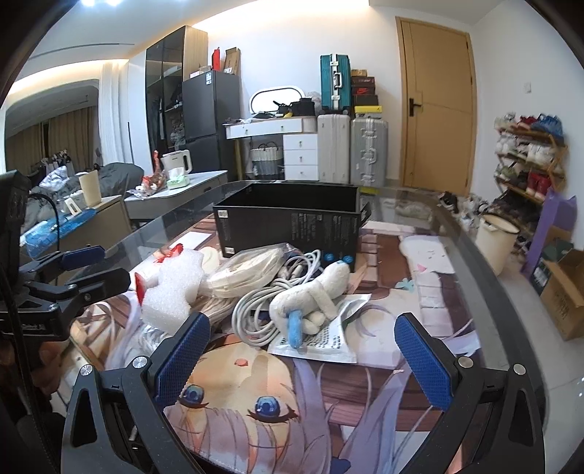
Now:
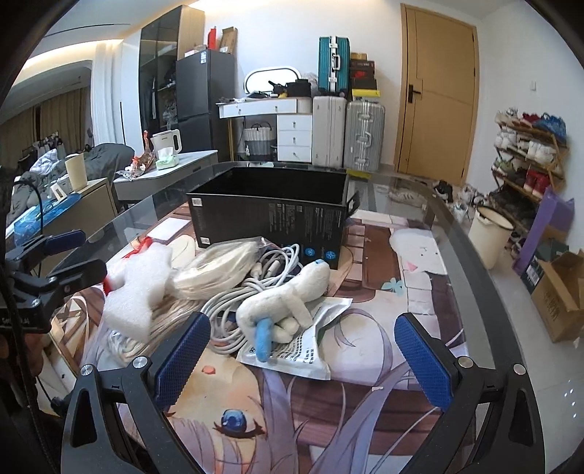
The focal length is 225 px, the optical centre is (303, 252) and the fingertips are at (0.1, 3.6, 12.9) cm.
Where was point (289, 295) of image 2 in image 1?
[317, 290]
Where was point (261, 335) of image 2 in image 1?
[293, 324]
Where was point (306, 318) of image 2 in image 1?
[331, 310]
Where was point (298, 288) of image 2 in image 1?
[324, 284]
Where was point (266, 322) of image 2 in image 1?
[297, 313]
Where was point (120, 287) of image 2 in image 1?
[156, 286]
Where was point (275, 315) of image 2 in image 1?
[304, 308]
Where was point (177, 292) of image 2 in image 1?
[211, 291]
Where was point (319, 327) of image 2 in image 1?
[343, 318]
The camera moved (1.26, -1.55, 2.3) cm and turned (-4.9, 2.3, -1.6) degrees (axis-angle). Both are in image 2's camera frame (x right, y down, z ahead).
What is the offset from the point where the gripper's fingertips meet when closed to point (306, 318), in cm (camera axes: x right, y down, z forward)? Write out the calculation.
Same point in image 1: (331, 310)
Lens distortion: small
Corrected for the turn = (331, 310) rotated by (4.9, -2.3, 1.6) degrees = (320, 290)
Shift in y = 290 - 318 = -28 px
Pixels from centre = 290 - 252 = 38 px
Depth = (focal length · move down - pixels from centre · move ahead) / shift = (225 · (-1.55) - 38 · 2.3) / (-28) = (-348.75 - 87.4) / (-28) = -436.15 / (-28) = 15.6 cm
Right of the camera = (x - centre x) · depth / focal length = (306 - 303) · 15.6 / 225 = 0.2 cm
Down from the camera = (y - centre y) · depth / focal length = (318 - 252) · 15.6 / 225 = 4.6 cm
From the fingertips = (right, down, depth) - fingertips = (0.2, 4.6, 15.6) - (0.1, 3.6, 12.9) = (0.1, 1.0, 2.7) cm
Between the fingers? no
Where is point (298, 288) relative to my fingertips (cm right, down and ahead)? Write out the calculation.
Same point in image 1: (324, 284)
Lens distortion: small
Corrected for the turn = (324, 284) rotated by (4.9, -2.3, 1.6) degrees = (314, 265)
Shift in y = 265 - 288 = -23 px
Pixels from centre = 265 - 252 = 13 px
Depth = (focal length · move down - pixels from centre · move ahead) / shift = (225 · (-1.55) - 13 · 2.3) / (-23) = (-348.75 - 29.9) / (-23) = -378.65 / (-23) = 16.5 cm
Right of the camera = (x - centre x) · depth / focal length = (298 - 303) · 16.5 / 225 = -0.4 cm
Down from the camera = (y - centre y) · depth / focal length = (288 - 252) · 16.5 / 225 = 2.6 cm
From the fingertips = (right, down, depth) - fingertips = (-0.4, 2.6, 16.5) - (0.1, 3.6, 12.9) = (-0.5, -1.0, 3.6) cm
Between the fingers? no
